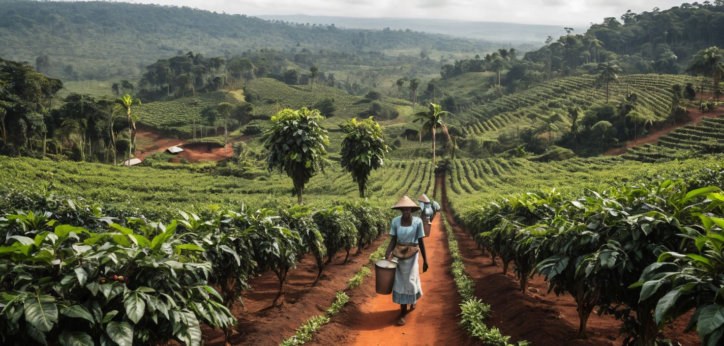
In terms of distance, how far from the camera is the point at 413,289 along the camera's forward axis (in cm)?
722

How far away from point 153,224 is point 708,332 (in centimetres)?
466

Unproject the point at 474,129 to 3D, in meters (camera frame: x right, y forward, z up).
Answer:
(19.92, 78.44, 7.63)

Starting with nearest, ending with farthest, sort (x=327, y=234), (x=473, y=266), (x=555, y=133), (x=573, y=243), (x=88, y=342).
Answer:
1. (x=88, y=342)
2. (x=573, y=243)
3. (x=327, y=234)
4. (x=473, y=266)
5. (x=555, y=133)

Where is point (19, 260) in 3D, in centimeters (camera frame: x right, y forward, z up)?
(-268, 346, -69)

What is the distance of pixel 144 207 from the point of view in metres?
13.7

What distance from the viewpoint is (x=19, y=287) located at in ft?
11.2

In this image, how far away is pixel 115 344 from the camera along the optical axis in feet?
10.8

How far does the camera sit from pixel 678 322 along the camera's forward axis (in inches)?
232

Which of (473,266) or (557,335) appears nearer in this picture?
(557,335)

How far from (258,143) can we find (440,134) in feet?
103

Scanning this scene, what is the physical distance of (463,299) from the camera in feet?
26.0

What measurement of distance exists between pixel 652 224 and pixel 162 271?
4.32 meters

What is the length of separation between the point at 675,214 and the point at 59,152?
59661 millimetres

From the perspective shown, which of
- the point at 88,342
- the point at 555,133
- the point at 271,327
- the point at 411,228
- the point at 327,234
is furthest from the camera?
the point at 555,133

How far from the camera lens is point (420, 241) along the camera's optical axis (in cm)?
728

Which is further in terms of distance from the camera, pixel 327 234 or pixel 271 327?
pixel 327 234

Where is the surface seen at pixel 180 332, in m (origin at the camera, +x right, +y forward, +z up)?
(-1.47, 3.58, -1.29)

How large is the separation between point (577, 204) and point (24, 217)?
5.85 m

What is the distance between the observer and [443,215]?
2972cm

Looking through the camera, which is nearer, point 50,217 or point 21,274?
point 21,274

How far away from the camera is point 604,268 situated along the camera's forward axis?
13.9ft

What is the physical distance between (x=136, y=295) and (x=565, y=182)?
32167 mm
